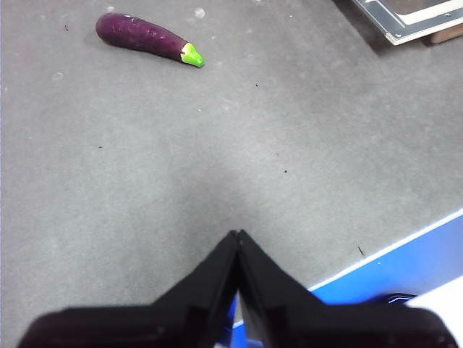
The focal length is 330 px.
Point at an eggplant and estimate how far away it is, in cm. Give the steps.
Location: (148, 37)
Edge pixels: (95, 23), (196, 49)
Apparent span = √((196 - 95)² + (49 - 23)²) = 104 px
Actual span ≈ 15.3 cm
Depth = focal length × actual span / apparent span = 330 × 15.3 / 104 = 48.5 cm
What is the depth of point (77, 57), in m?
0.483
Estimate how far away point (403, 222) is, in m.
0.340
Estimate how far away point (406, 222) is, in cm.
34.0
